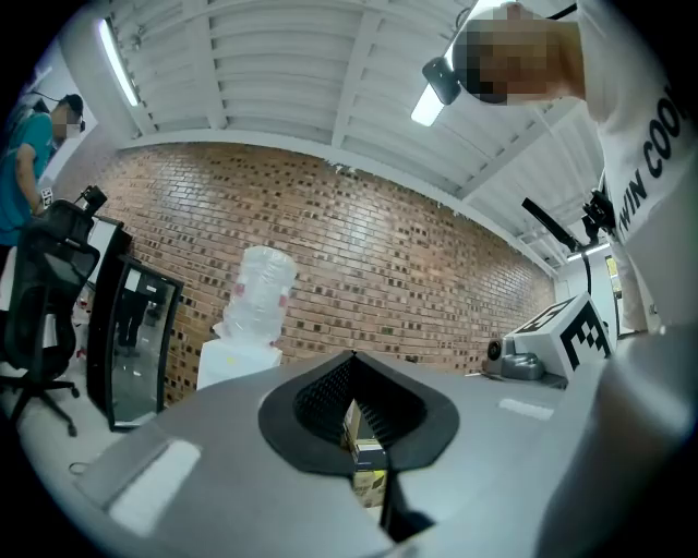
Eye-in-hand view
| 3D distance between the spot at 470,211 and the dispenser at 235,354 | 98.2 inches |
| measured distance the spot at 411,352 to the spot at 271,324 | 37.6 inches |
| d_depth(the spot at 444,215, the dispenser at 235,354) | 40.3 inches |
| spatial distance the spot at 314,227 to the spot at 418,179 | 51.0 inches |
| depth reading for the spot at 314,227 | 44.6 inches |
